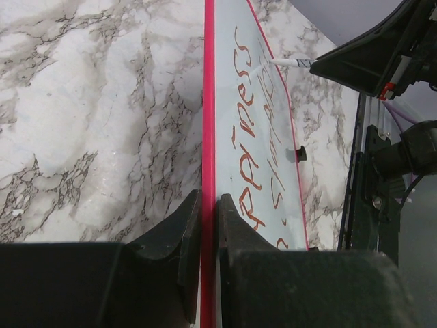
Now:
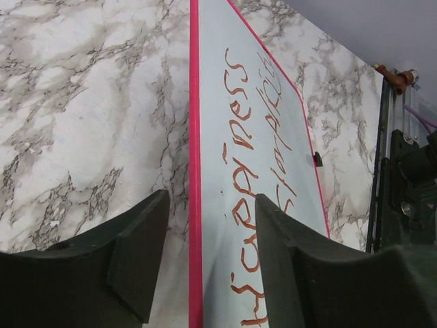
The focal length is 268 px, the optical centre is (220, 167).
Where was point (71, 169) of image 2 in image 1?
[37, 152]
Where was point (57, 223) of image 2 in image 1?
[21, 212]
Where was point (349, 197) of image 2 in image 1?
[325, 189]
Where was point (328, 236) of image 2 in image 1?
[305, 228]
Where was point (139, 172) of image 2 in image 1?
[115, 158]
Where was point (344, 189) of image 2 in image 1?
[321, 182]
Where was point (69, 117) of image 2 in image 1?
[35, 92]
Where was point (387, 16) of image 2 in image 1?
[371, 10]
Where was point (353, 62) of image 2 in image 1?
hidden
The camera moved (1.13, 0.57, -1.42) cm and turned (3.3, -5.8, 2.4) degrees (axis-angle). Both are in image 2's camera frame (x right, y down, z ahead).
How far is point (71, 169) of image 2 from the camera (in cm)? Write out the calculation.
Match in image 1: (37, 152)
Lens distortion: small
Corrected for the turn = (37, 152) rotated by (-3.3, 5.8, -2.4) degrees = (74, 175)
Shift in y = 175 − 169 = 6 px, too small to triangulate
Depth by eye ≈ 30.1 cm
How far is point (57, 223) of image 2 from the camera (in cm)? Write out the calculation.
Match in image 1: (21, 212)
Lens distortion: small
Corrected for the turn = (21, 212) rotated by (-3.3, 5.8, -2.4) degrees = (60, 232)
Shift in y = 232 − 223 = 9 px, too small to triangulate
Depth by eye ≈ 27.5 cm
